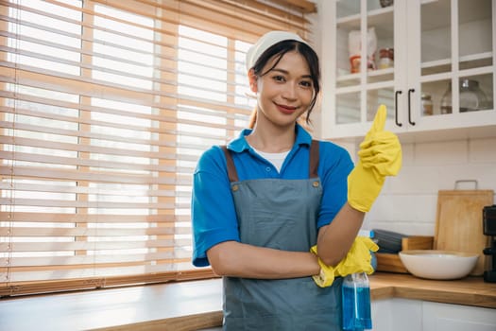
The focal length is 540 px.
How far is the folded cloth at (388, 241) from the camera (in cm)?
237.9
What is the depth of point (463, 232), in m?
2.289
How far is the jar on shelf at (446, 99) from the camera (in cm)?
212.7
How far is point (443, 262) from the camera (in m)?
2.084
